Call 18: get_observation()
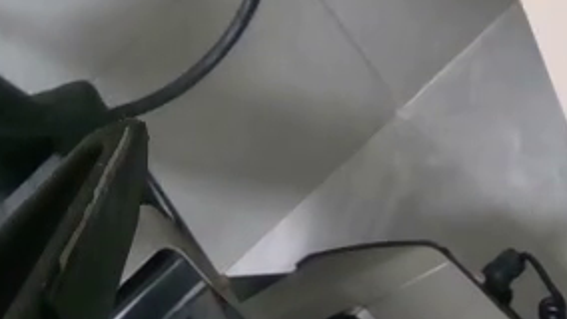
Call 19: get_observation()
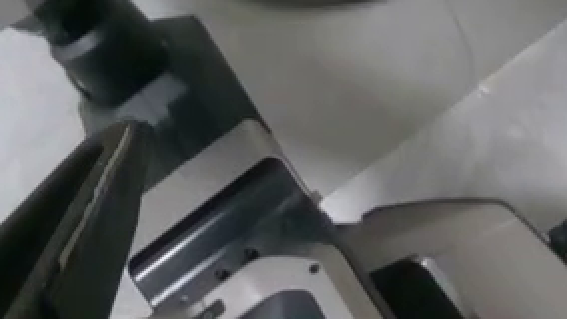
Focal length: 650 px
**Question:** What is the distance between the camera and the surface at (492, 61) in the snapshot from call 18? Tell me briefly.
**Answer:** Around 94.0 centimetres.

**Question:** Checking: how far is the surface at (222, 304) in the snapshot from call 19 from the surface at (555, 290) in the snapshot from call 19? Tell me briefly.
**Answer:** 29.6 centimetres or so.

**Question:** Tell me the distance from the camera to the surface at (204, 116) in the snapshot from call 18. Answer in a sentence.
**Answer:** It's 88.7 centimetres away.

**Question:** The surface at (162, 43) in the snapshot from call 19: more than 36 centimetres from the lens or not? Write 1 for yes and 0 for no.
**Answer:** 1

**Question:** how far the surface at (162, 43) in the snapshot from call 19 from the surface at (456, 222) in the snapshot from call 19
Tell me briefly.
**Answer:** 31.9 centimetres or so.

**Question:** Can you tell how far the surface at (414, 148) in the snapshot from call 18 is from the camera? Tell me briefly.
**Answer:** Depth: 98.2 centimetres.

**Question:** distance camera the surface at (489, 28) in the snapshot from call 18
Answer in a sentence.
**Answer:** It's 96.5 centimetres away.

